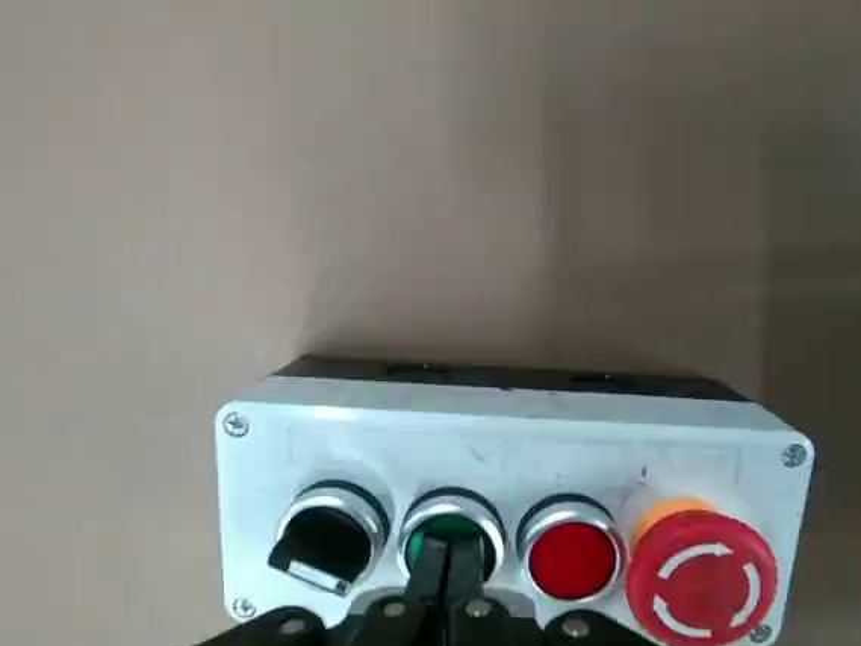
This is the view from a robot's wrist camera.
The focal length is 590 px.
(1) Is the red button near column 572, row 552 small enough across to fit a 5.4cm opening?
Solution: Yep.
(2) Find the depth of the green button near column 451, row 530. [centimeters] Digits only.
Solution: 15.8
(3) dist the red mushroom stop near column 701, row 571 to the control box near column 510, row 521, in centimeters? Digits only.
Solution: 5.2
